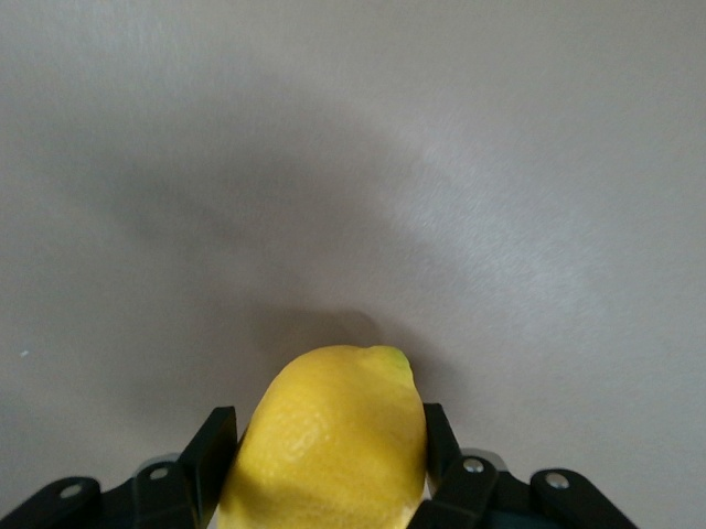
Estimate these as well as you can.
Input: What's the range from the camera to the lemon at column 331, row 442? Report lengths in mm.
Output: 115 millimeters
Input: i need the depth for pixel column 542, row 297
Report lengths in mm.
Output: 166 millimeters
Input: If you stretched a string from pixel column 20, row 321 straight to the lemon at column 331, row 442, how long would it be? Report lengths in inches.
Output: 5.7 inches
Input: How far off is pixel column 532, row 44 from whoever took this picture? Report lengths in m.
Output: 0.152 meters
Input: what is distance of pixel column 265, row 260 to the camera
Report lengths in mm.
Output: 166 millimeters
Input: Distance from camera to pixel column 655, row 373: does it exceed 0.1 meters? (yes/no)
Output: yes
